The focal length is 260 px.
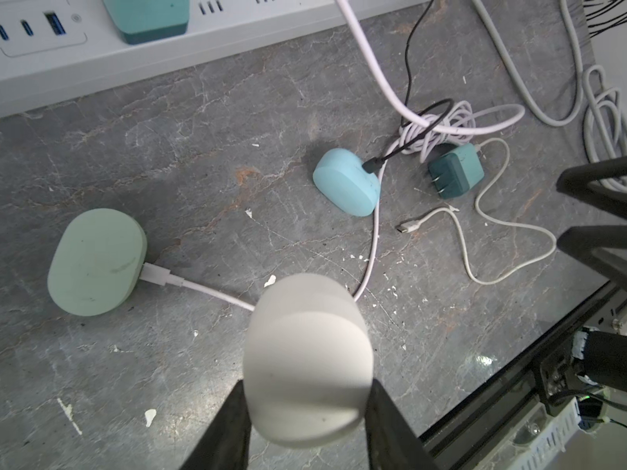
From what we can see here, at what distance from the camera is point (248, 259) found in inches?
8.10

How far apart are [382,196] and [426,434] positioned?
0.748 feet

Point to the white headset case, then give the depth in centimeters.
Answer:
[306,337], 7.5 centimeters

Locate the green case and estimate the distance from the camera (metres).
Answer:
(96, 263), 0.148 metres

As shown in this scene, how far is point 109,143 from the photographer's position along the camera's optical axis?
6.86 inches

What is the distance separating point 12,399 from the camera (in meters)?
0.147

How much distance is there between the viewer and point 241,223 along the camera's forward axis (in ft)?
0.674

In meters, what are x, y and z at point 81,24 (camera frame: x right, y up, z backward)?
(-0.133, 0.113, -0.147)

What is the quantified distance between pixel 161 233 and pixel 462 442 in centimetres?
34.7

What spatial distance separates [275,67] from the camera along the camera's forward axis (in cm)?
22.6

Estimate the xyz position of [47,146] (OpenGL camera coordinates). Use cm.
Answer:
(-16.7, 5.2, -16.1)

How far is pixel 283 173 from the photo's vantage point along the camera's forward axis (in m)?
0.222

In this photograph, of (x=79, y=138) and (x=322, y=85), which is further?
(x=322, y=85)

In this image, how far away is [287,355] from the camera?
0.076m

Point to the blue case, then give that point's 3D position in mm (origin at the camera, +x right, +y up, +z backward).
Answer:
[347, 182], at (26, 38, -206)

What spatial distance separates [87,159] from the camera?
0.554 feet

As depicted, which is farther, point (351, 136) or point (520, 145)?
point (520, 145)

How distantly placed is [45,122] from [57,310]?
111mm

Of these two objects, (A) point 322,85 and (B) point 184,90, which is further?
(A) point 322,85

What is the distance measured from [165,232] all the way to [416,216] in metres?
0.233
